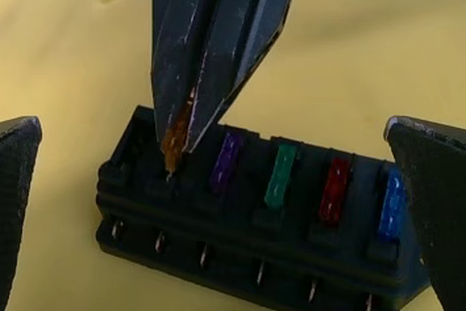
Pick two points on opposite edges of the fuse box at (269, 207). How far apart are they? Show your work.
Real span ≈ 4.9 cm
Endpoints: (240, 296), (292, 140)
Apparent span = sqrt((292 - 240)^2 + (296 - 140)^2) = 164 px
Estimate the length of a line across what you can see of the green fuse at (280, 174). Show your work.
Real span ≈ 2.0 cm
Endpoints: (272, 208), (288, 143)
Apparent span = sqrt((288 - 272)^2 + (208 - 143)^2) = 67 px
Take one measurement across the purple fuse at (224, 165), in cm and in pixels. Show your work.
Real span ≈ 1.9 cm
Endpoints: (214, 193), (236, 134)
Apparent span = sqrt((236 - 214)^2 + (193 - 134)^2) = 63 px
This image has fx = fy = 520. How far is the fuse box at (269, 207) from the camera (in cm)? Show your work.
Depth = focal length * real span / apparent span = 520 * 4.9 / 164 = 15.5 cm
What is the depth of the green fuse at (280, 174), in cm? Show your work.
Depth = focal length * real span / apparent span = 520 * 2.0 / 67 = 15.5 cm
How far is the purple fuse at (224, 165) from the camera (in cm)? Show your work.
Depth = focal length * real span / apparent span = 520 * 1.9 / 63 = 15.7 cm
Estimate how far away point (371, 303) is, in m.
0.140
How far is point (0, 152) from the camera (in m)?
0.082
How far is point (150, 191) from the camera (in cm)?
15.3
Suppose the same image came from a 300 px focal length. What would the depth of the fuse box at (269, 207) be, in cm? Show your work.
Depth = focal length * real span / apparent span = 300 * 4.9 / 164 = 9.0 cm
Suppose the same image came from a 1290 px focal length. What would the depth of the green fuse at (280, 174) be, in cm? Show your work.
Depth = focal length * real span / apparent span = 1290 * 2.0 / 67 = 38.5 cm
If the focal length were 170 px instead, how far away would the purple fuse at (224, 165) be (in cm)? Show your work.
Depth = focal length * real span / apparent span = 170 * 1.9 / 63 = 5.1 cm
